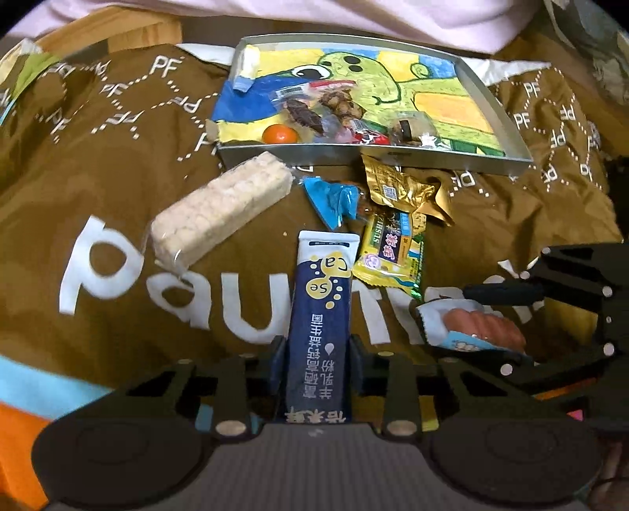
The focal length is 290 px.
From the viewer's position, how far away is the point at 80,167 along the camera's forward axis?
160mm

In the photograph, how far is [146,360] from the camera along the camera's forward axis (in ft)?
0.427

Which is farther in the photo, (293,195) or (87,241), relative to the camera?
(293,195)

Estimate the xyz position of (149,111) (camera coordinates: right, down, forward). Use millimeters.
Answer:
(-164, -157, 217)

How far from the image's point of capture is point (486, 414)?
0.057m

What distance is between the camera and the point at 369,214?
0.763 ft

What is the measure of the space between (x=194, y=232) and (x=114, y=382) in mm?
104

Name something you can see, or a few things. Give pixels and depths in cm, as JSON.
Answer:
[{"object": "navy milk-powder sachet", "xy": [320, 315], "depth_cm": 15.8}]

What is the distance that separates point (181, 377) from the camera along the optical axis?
81mm

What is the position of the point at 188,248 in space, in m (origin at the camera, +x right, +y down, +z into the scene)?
(-0.081, -0.015, 0.169)

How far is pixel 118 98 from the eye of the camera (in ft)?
0.693

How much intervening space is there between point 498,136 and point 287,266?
0.337 metres

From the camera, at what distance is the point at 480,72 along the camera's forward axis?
1.238 feet

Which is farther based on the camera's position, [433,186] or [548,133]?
[548,133]

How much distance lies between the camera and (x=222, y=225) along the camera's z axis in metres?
0.189

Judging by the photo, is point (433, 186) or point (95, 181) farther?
point (433, 186)

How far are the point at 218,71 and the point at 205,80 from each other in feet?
0.131

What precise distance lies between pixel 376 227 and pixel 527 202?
0.198 metres
